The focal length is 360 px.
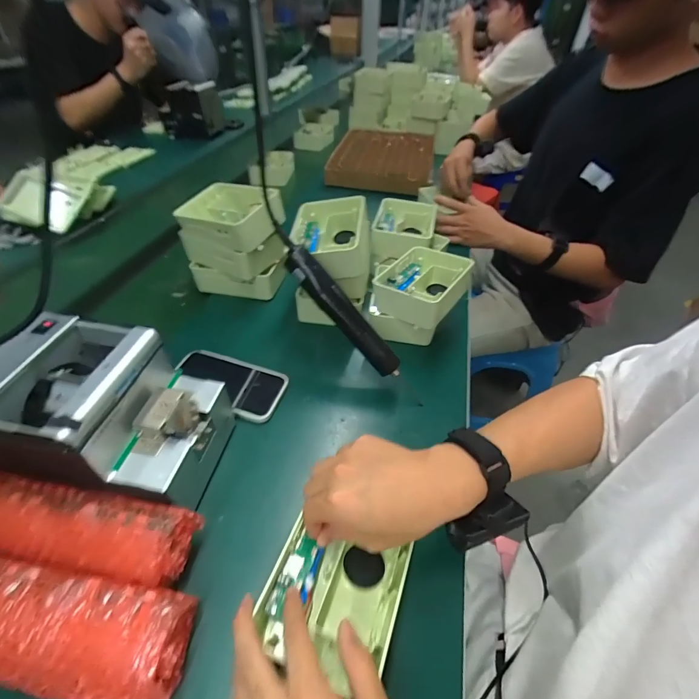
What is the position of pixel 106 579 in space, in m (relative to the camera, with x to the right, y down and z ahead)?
(-0.192, 0.182, 0.285)

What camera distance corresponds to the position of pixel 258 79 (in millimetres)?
1296

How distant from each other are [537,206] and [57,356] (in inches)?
41.79

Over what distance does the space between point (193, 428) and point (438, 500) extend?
0.781ft

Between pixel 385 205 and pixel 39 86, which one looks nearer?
pixel 385 205

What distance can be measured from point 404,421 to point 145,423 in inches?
12.13

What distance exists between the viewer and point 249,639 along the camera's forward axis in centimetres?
25.5

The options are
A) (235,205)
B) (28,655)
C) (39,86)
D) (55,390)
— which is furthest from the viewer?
(39,86)

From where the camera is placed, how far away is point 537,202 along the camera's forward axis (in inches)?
37.36

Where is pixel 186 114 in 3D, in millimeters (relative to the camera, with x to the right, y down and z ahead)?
(-568, -818, 1253)

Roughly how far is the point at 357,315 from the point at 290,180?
71.9cm

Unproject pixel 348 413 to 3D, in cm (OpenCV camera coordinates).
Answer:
(-0.1, 8.5, 47.8)

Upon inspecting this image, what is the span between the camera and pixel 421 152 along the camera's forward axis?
3.828 ft

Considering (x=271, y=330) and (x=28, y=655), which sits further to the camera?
(x=271, y=330)

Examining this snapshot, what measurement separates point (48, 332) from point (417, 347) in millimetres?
451

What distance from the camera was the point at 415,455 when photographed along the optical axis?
30.8 centimetres

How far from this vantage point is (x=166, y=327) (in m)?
0.61

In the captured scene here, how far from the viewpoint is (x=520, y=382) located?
142.3 cm

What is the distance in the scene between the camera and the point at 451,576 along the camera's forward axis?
0.36 m

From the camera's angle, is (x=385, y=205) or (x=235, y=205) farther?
(x=385, y=205)

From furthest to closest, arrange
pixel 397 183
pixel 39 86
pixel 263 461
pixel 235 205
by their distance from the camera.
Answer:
pixel 39 86 → pixel 397 183 → pixel 235 205 → pixel 263 461

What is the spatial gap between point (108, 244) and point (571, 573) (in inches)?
41.56

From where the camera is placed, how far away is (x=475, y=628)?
0.40 metres
